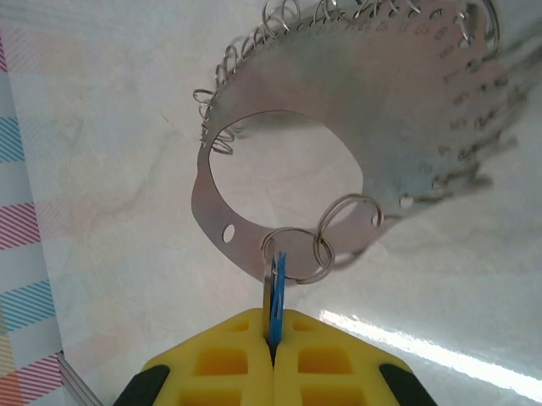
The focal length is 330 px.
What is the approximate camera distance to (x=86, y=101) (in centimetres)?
38.6

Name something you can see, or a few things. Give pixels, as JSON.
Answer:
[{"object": "flat grey keyring", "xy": [339, 117]}]

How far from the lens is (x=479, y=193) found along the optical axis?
135 millimetres

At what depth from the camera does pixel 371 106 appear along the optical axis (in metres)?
0.159

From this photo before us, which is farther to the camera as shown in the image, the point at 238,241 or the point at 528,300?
the point at 238,241

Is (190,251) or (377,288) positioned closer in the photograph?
(377,288)

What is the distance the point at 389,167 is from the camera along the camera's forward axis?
0.159 meters

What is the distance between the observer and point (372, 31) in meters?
0.152

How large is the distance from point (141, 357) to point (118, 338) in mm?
68

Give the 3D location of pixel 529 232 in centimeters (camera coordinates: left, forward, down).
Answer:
(-10.1, 12.6, 1.1)

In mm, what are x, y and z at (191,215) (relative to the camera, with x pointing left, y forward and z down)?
(63, 278, 9)

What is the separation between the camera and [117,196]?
14.70 inches

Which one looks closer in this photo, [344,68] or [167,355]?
[167,355]

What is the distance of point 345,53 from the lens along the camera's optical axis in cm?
16.3

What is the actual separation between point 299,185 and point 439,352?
0.364 ft

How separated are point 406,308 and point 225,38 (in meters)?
0.194

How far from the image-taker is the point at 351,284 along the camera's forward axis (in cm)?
18.5

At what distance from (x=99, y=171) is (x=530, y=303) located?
0.413 metres
